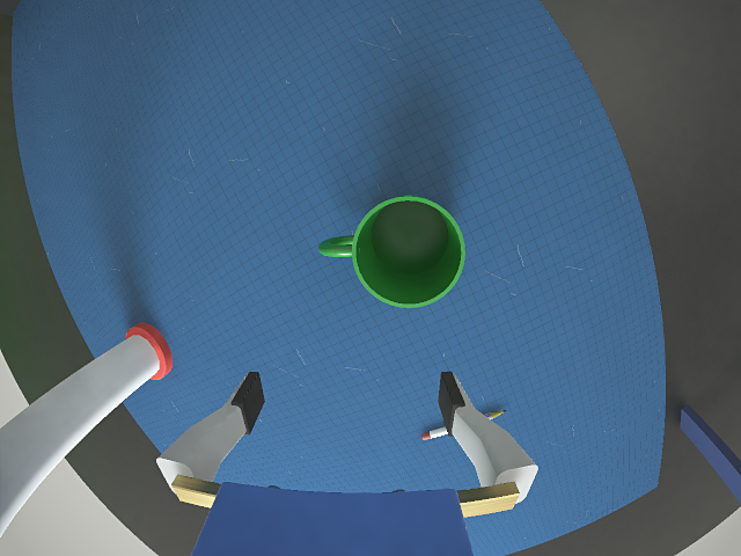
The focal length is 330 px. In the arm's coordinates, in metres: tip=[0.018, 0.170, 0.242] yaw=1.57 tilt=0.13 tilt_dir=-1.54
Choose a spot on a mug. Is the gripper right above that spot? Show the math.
Mug: at (404, 251)
Going straight down, the gripper lands at: (386, 274)
Offset right in the picture: about 0.019 m
Offset up in the picture: about 0.025 m
Picture right, in the arm's axes = (cos(yaw), sin(yaw)) = (cos(1.57), sin(1.57)) = (0.001, 1.000)
Picture up, in the arm's axes = (-sin(yaw), cos(yaw)) = (-1.000, 0.001)
Move = offset right * picture right + offset up * picture up = 0.019 * (0.001, 1.000) + 0.025 * (-1.000, 0.001) = (-0.025, 0.019) m
Target = tip + move = (0.018, 0.170) + (-0.025, 0.019) = (-0.007, 0.189) m
Length of the move = sqrt((-0.025)^2 + 0.019^2) = 0.031 m
Lined up (within 0.02 m)? 0.031 >= 0.02, so no
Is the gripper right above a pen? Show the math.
Pen: at (442, 431)
Going straight down, the gripper lands at: (386, 274)
Offset right in the picture: about 0.075 m
Offset up in the picture: about -0.200 m
Picture right, in the arm's axes = (cos(yaw), sin(yaw)) = (cos(1.57), sin(1.57)) = (0.001, 1.000)
Picture up, in the arm's axes = (-sin(yaw), cos(yaw)) = (-1.000, 0.001)
Move = offset right * picture right + offset up * picture up = 0.075 * (0.001, 1.000) + (-0.200) * (-1.000, 0.001) = (0.200, 0.075) m
Target = tip + move = (0.018, 0.170) + (0.200, 0.075) = (0.218, 0.245) m
Length of the move = sqrt(0.200^2 + 0.075^2) = 0.214 m
Lined up (within 0.02 m)? 0.214 >= 0.02, so no
